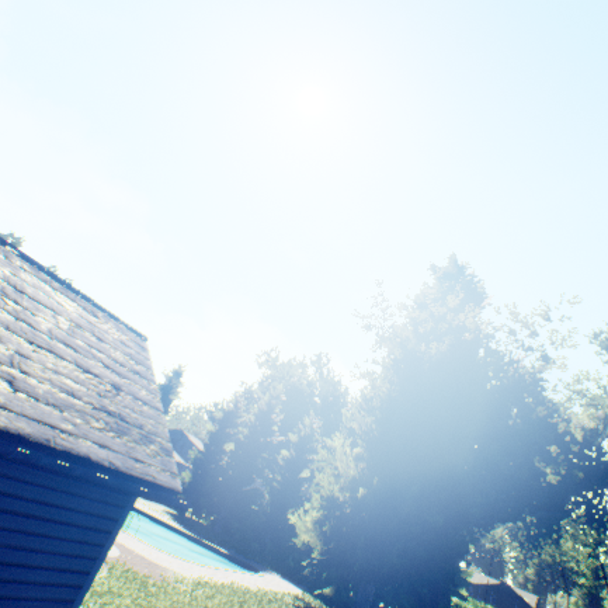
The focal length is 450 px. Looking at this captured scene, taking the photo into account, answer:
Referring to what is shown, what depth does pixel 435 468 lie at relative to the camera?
30056 mm

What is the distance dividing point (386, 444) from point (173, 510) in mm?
28339

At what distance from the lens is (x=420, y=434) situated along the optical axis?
28.6 m

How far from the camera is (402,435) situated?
2930 centimetres

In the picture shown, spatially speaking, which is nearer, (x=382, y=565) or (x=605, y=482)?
(x=382, y=565)

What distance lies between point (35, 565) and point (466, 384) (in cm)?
2305

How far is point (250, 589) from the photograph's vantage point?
80.1ft

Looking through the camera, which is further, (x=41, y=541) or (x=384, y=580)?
(x=384, y=580)

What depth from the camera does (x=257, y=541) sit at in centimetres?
4154

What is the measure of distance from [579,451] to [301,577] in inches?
1144

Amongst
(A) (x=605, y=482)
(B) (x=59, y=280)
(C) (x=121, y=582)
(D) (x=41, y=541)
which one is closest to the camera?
(D) (x=41, y=541)

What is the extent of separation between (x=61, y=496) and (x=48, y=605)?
1389 mm

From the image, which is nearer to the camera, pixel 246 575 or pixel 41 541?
pixel 41 541

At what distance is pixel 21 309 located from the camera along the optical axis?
718 cm

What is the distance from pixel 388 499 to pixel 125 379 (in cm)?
2271

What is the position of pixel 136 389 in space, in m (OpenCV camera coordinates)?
(-2.90, 1.48, 8.66)

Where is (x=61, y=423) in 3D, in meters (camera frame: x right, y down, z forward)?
(-3.07, 1.50, 6.43)

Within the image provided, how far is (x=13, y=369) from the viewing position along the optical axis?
6.27 meters

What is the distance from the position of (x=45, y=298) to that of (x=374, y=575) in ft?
82.2

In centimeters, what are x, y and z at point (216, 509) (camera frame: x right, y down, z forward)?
(-739, 1825, 4407)

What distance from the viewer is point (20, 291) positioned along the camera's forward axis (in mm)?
7424

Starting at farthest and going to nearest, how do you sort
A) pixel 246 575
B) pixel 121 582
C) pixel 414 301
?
pixel 414 301, pixel 246 575, pixel 121 582

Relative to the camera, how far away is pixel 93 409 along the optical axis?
7.20 meters
